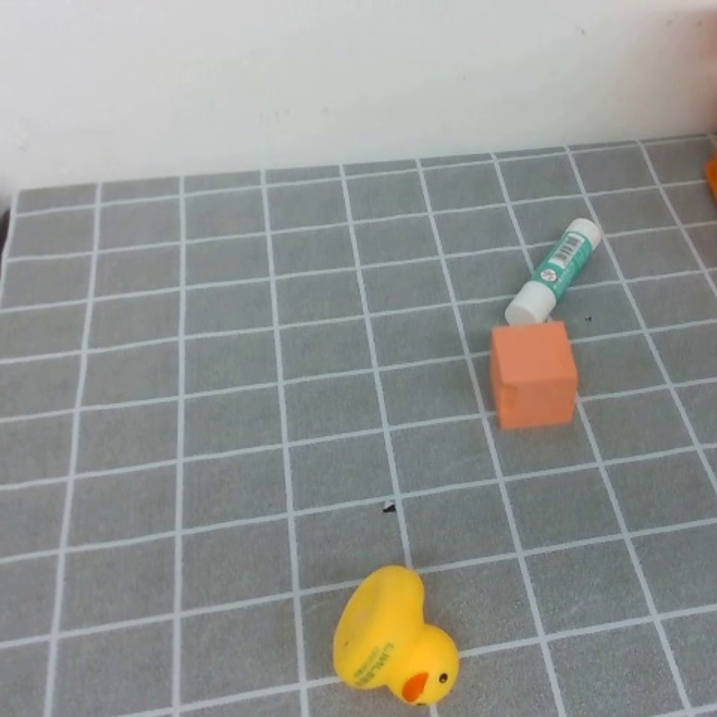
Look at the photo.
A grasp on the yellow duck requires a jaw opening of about 5 centimetres.
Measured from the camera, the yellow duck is 34 centimetres away.
